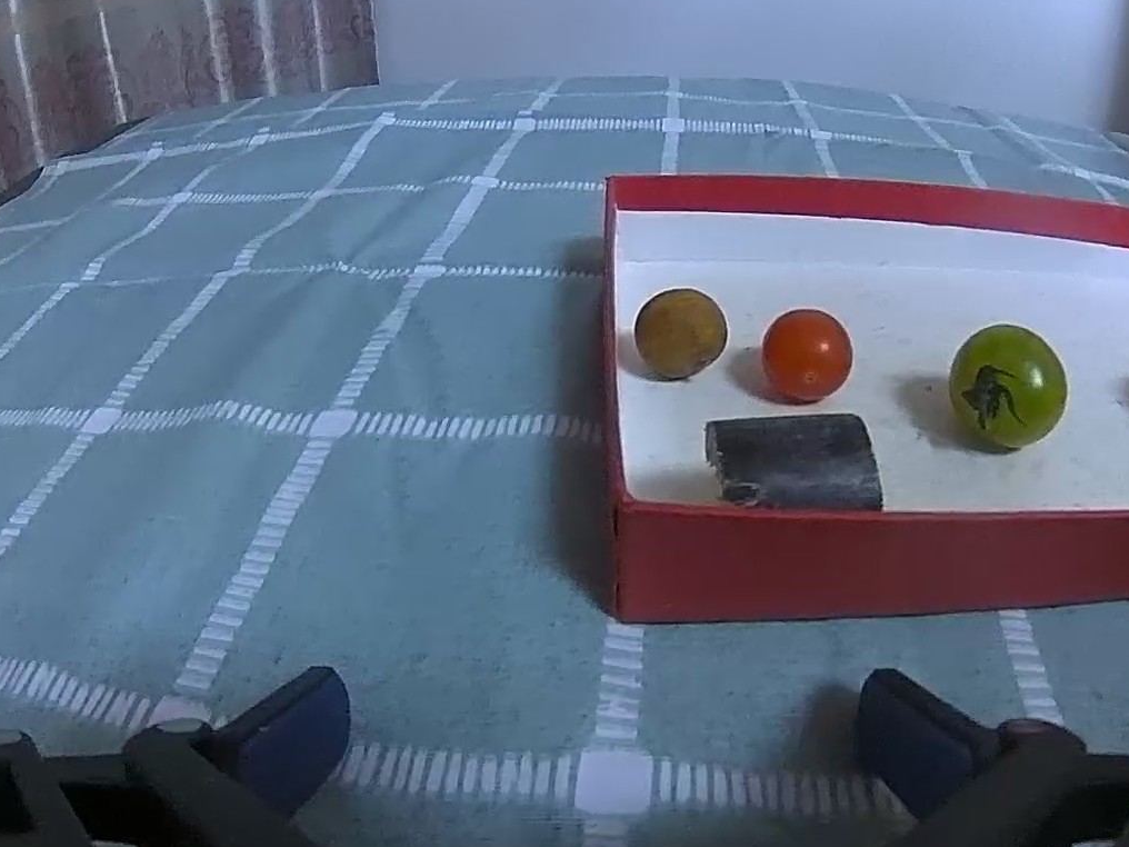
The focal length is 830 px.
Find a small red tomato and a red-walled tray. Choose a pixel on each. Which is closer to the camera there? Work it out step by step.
Small red tomato: at (803, 346), depth ≈ 22.1 cm
Red-walled tray: at (852, 250), depth ≈ 30.2 cm
Depths: 22.1 < 30.2
Closer to the camera: small red tomato
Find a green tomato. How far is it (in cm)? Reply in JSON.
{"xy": [1007, 380], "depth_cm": 19.7}
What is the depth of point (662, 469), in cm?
21.1
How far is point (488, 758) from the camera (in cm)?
14.5
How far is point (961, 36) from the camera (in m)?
0.905
